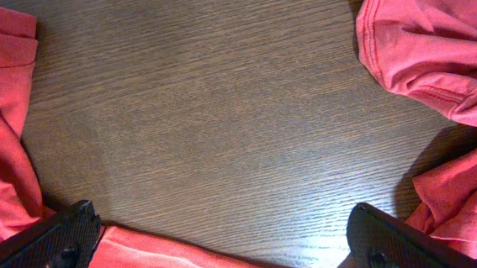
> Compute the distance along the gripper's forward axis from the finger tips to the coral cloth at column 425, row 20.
around 0.133 meters
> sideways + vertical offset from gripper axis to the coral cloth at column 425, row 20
right 0.144 meters; up 0.053 meters
